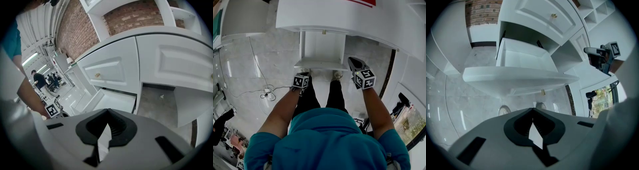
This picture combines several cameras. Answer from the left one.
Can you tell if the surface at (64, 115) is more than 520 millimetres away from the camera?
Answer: Nope
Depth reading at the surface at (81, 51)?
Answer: 1128 millimetres
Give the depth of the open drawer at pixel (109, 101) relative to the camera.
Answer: 461 millimetres
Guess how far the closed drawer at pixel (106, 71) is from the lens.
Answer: 229 millimetres
